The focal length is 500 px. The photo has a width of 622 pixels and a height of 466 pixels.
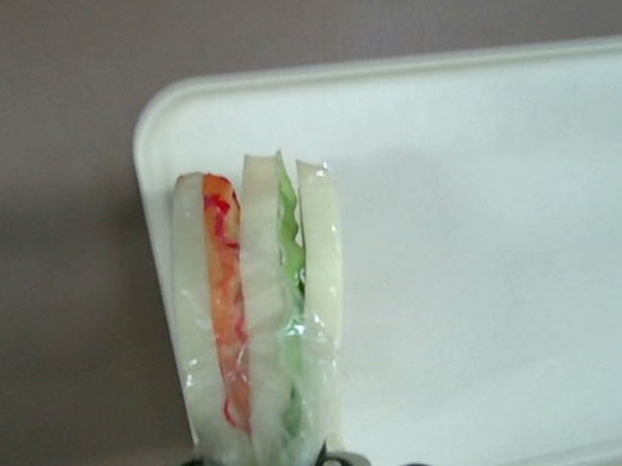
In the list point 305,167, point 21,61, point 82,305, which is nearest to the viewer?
point 305,167

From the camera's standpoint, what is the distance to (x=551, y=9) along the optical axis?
0.262m

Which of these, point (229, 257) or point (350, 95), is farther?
point (350, 95)

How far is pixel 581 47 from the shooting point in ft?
0.877

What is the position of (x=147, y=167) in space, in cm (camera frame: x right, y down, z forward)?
(-8.0, -3.2, 25.0)

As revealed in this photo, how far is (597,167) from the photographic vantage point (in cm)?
27.9

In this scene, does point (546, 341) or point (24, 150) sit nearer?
point (24, 150)

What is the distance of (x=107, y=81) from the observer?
0.805ft

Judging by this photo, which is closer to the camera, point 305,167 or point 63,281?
point 305,167

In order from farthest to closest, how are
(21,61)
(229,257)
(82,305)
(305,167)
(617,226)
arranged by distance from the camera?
(617,226), (82,305), (21,61), (305,167), (229,257)

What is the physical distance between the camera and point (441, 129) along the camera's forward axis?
0.868 feet

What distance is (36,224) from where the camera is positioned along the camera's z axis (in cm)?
25.3

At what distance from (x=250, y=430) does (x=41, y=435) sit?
0.689 ft

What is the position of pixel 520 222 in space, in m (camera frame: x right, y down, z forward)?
(0.121, -0.006, 0.278)

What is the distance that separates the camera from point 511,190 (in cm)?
27.4

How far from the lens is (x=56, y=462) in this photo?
0.899ft

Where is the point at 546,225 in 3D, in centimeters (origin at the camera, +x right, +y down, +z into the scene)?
(13.7, -0.4, 28.0)

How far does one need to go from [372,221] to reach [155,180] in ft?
0.372

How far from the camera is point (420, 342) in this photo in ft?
0.917

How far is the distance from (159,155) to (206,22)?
0.226 feet

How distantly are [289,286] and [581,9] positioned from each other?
246 mm

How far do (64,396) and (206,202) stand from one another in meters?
0.186
